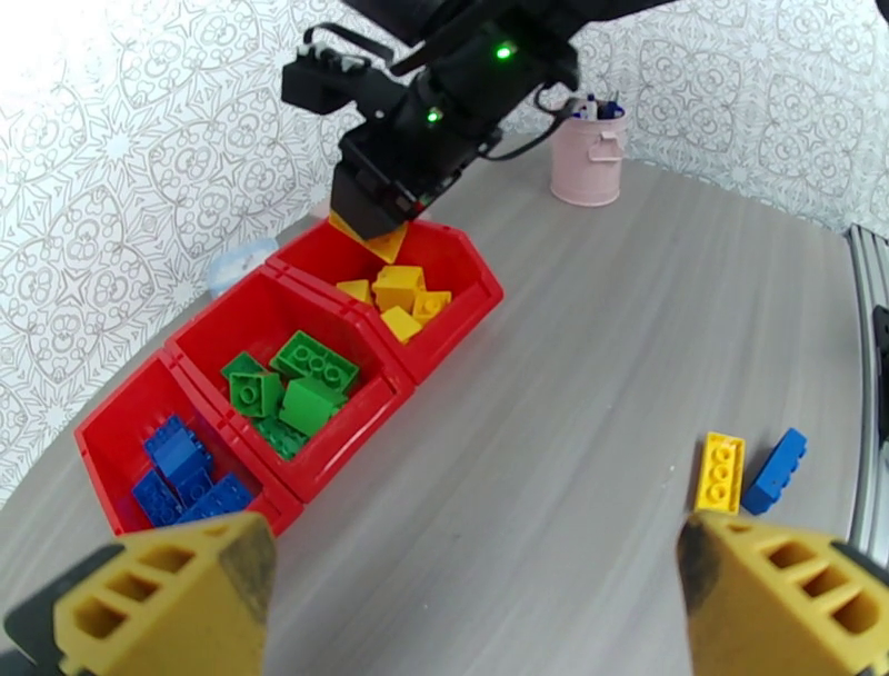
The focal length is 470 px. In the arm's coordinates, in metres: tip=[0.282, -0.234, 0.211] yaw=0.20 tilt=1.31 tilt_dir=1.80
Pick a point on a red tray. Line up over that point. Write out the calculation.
Red tray: at (159, 390)
Going straight down, the gripper lands at: (497, 652)
Gap right in the image ~ -0.276 m
Gap up in the image ~ 0.169 m
Image right, in the arm's axes = (cos(yaw), sin(yaw)) = (cos(0.20), sin(0.20)) = (0.980, 0.199)
Image up, in the arm's axes = (-sin(yaw), cos(yaw)) = (-0.199, 0.980)
Move = gap right * image right + gap up * image up = -0.276 * (0.980, 0.199) + 0.169 * (-0.199, 0.980) = (-0.304, 0.111) m
Target = tip + move = (0.282, -0.234) + (-0.304, 0.111) = (-0.022, -0.123) m
Length of the move = sqrt((-0.304)**2 + 0.111**2) = 0.324 m
Lined up to begin with (within 0.02 m)? 0.324 >= 0.02, so no
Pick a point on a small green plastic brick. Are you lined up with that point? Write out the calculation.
Small green plastic brick: at (303, 357)
Going straight down, the gripper lands at: (497, 652)
Gap right in the image ~ -0.151 m
Gap up in the image ~ 0.222 m
Image right, in the arm's axes = (cos(yaw), sin(yaw)) = (cos(0.20), sin(0.20)) = (0.980, 0.199)
Image up, in the arm's axes = (-sin(yaw), cos(yaw)) = (-0.199, 0.980)
Move = gap right * image right + gap up * image up = -0.151 * (0.980, 0.199) + 0.222 * (-0.199, 0.980) = (-0.192, 0.188) m
Target = tip + move = (0.282, -0.234) + (-0.192, 0.188) = (0.090, -0.046) m
Length of the move = sqrt((-0.192)**2 + 0.188**2) = 0.269 m
Lined up (within 0.02 m)? 0.269 >= 0.02, so no
